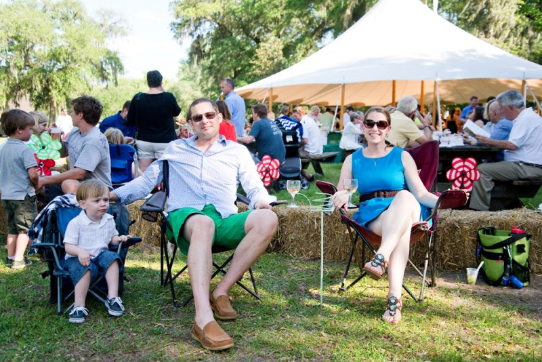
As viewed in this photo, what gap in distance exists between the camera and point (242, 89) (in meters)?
13.7

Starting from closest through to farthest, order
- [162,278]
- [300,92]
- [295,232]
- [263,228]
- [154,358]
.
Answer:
[154,358] → [263,228] → [162,278] → [295,232] → [300,92]

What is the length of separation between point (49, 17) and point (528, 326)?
29904mm

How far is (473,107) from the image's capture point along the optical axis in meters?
12.3

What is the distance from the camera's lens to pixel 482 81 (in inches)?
562

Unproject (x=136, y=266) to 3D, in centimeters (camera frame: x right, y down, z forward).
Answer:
(-114, 73, 424)

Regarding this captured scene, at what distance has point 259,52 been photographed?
79.0 feet

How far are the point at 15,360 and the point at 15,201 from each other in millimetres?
2013

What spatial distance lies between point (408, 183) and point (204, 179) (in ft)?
4.73

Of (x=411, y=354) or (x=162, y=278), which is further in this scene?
(x=162, y=278)

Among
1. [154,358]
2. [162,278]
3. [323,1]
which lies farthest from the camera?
[323,1]

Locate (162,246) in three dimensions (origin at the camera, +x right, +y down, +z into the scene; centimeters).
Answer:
(-76, 46, 350)

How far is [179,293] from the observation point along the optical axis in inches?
139

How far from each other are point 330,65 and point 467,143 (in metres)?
5.38

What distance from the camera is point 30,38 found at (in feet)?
86.1

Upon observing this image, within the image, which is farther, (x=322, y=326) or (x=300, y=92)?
(x=300, y=92)

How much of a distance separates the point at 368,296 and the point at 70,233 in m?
2.03

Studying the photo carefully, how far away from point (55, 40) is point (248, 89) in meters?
18.7

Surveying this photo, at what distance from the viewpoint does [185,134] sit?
648 cm

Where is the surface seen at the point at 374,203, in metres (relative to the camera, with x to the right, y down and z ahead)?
(0.72, 0.16, 3.45)

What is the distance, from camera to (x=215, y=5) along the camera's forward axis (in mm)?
27250

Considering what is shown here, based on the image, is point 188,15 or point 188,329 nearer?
point 188,329

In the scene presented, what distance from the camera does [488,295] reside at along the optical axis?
11.6 feet
